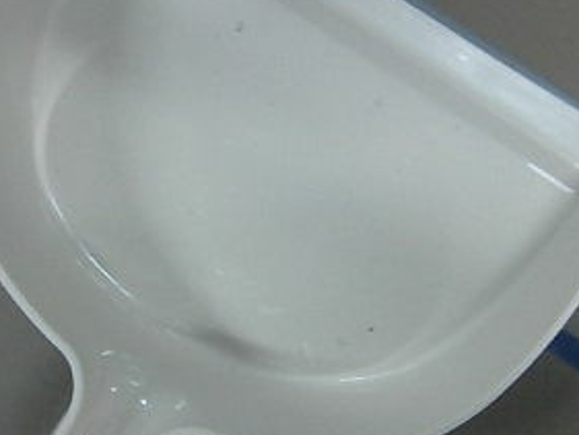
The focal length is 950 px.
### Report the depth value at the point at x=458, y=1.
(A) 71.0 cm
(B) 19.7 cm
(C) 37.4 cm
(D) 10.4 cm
(C)

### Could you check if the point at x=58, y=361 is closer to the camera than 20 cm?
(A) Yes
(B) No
(B)

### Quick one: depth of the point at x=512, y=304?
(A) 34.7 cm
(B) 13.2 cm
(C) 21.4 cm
(A)

